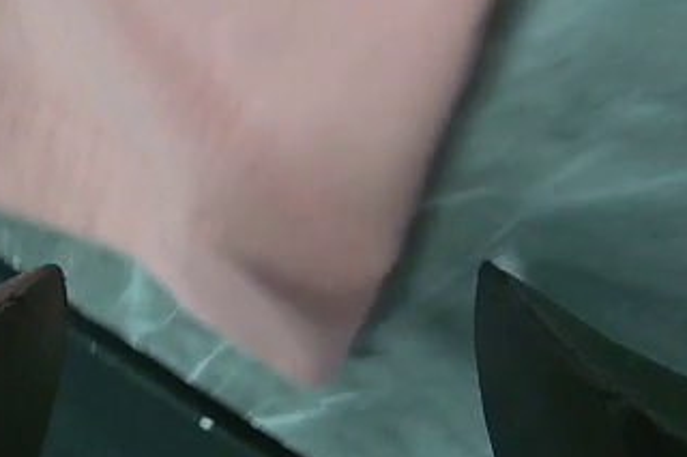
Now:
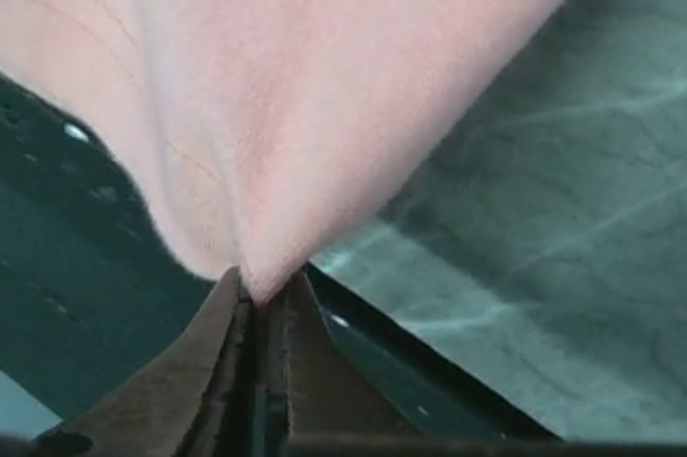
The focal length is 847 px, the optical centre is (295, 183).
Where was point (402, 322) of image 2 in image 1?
[257, 422]
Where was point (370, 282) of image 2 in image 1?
[226, 386]
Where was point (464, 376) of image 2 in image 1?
out of view
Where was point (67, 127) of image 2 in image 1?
out of view
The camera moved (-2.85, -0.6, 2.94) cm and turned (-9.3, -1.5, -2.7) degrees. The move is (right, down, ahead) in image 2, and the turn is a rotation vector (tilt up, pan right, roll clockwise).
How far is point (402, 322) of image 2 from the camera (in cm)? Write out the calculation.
Same point in image 1: (257, 422)
Lens distortion: small
Corrected for the turn = (257, 422) rotated by (9.3, 1.5, 2.7) degrees = (272, 277)
Shift in x = 272 - 402 = -130 px
Pixels from centre = 272 - 295 = -23 px
Depth = (focal length · move right - pixels from centre · move ahead) / shift = (847 · (-2.85) - (-23) · 2.94) / (-130) = (-2413.95 - (-67.62)) / (-130) = -2346.33 / (-130) = 18.0 cm
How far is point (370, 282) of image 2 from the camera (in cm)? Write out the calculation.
Same point in image 1: (226, 386)
Lens distortion: small
Corrected for the turn = (226, 386) rotated by (9.3, 1.5, 2.7) degrees = (244, 242)
Shift in x = 244 - 370 = -126 px
Pixels from centre = 244 - 295 = -51 px
Depth = (focal length · move right - pixels from centre · move ahead) / shift = (847 · (-2.85) - (-51) · 2.94) / (-126) = (-2413.95 - (-149.94)) / (-126) = -2264.01 / (-126) = 18.0 cm
